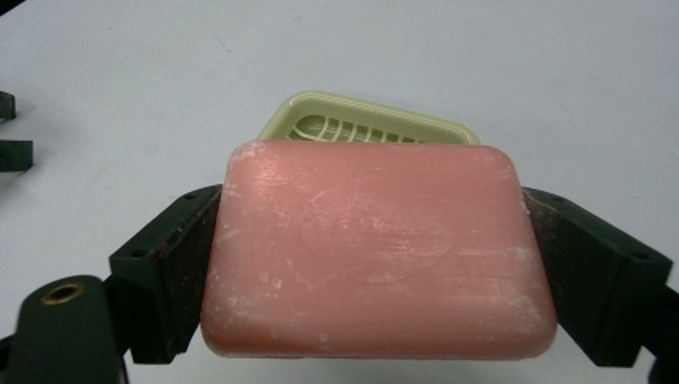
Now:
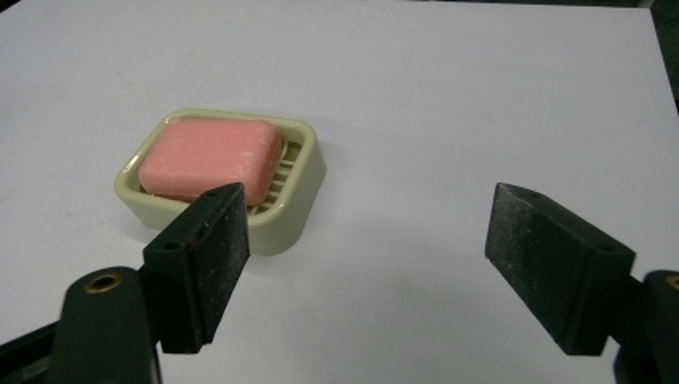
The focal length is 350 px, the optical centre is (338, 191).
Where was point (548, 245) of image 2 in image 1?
on the gripper
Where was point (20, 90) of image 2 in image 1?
[114, 47]
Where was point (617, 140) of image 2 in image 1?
out of view
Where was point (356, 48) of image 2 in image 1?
[497, 32]
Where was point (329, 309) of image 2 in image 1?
[493, 367]
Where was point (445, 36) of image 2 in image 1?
[616, 25]
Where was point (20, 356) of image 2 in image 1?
on the gripper
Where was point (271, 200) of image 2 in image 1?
hidden
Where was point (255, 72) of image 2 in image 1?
[374, 50]
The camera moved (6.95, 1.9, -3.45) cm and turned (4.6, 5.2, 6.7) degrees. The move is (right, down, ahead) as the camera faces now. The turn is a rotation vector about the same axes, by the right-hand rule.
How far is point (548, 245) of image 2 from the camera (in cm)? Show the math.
In image 1: it moves with the camera, so can't triangulate
Depth ≈ 7.8 cm
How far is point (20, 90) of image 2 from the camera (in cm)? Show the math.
In image 1: (114, 47)
Lens distortion: small
Without the rotation = (114, 47) rotated by (-4.6, -5.2, -6.7) degrees = (59, 100)
Disparity in x = 59 - 20 = 39 px
Pixels from centre = 59 - 338 = -279 px
Depth = (focal length × move right - pixels from centre × move ahead) / disparity = (350 × 6.95 - (-279) × (-3.45)) / 39 = (2432.5 - 962.55) / 39 = 1469.95 / 39 = 37.7 cm
